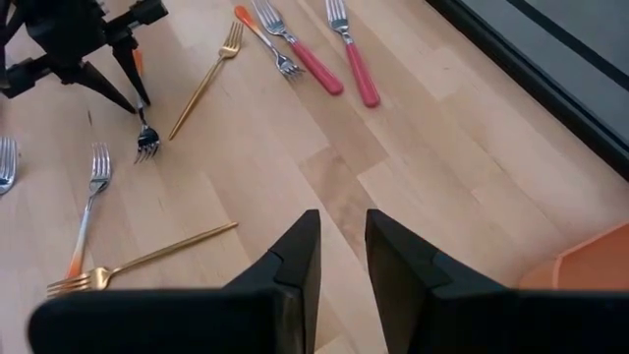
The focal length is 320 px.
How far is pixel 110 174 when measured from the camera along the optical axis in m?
0.368

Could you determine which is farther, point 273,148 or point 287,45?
point 287,45

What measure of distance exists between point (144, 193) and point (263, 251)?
15.3cm

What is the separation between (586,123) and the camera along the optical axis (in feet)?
1.147

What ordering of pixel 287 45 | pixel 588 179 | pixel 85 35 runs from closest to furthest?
pixel 85 35 → pixel 588 179 → pixel 287 45

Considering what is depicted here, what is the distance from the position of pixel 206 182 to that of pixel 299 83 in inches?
6.69

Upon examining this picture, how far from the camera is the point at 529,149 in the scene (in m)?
0.355

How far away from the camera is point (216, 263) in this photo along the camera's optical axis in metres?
0.321

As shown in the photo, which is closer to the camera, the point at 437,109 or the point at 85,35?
the point at 85,35

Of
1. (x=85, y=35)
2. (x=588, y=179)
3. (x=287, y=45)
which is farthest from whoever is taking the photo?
(x=287, y=45)

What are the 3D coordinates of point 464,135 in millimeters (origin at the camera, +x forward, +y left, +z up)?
(367, -174, 49)

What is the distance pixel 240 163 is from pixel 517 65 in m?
0.354

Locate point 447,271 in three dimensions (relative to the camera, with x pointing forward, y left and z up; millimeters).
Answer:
(65, -28, -19)

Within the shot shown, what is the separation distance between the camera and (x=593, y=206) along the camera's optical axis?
325 millimetres

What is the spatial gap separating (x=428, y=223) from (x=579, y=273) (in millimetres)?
143

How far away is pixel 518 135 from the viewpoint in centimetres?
36.4

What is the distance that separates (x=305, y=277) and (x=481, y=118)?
0.380 m

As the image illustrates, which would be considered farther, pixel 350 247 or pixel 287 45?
pixel 287 45

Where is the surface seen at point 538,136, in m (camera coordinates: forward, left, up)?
(0.362, -0.257, 0.047)

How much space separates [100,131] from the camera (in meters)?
0.394

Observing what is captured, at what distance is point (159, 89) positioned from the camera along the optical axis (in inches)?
16.39

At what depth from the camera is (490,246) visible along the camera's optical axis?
315 millimetres

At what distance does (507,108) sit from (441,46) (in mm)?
119
